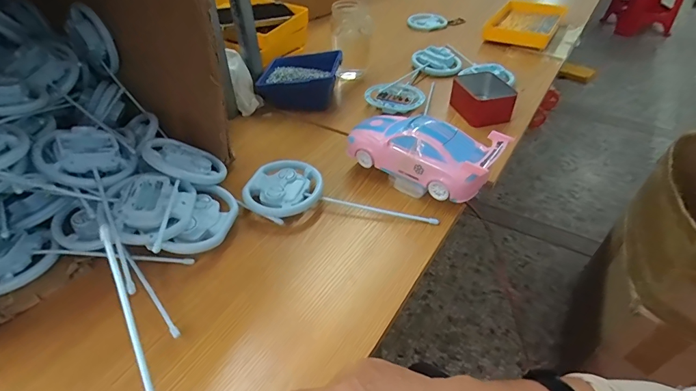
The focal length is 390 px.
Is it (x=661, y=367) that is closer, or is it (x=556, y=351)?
(x=661, y=367)

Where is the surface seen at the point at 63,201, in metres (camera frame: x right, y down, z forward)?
(-0.344, 0.008, 0.471)

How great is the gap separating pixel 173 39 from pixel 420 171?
1.143ft

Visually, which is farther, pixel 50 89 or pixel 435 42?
pixel 435 42

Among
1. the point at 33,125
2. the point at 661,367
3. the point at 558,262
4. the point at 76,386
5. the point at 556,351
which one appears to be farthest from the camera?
the point at 558,262

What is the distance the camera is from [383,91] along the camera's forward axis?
692mm

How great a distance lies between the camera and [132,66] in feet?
1.85

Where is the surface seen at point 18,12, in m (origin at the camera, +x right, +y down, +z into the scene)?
(-0.519, -0.288, 0.611)

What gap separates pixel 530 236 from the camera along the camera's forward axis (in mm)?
1380

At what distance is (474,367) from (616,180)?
965 mm

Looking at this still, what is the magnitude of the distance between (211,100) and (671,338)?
3.199ft

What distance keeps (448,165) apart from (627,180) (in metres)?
1.41

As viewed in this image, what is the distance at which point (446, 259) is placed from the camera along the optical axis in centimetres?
133.1

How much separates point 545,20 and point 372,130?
1.683 feet

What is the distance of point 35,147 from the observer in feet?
1.45

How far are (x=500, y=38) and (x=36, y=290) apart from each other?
859 mm

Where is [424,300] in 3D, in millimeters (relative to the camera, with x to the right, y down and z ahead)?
(244, 333, 1231)

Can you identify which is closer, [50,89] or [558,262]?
[50,89]

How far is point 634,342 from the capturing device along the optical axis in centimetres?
84.0

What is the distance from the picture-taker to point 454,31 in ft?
2.94

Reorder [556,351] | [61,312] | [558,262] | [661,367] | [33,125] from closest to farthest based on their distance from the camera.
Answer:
[61,312]
[33,125]
[661,367]
[556,351]
[558,262]

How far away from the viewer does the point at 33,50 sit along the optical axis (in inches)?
20.62

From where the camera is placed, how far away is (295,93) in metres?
0.65
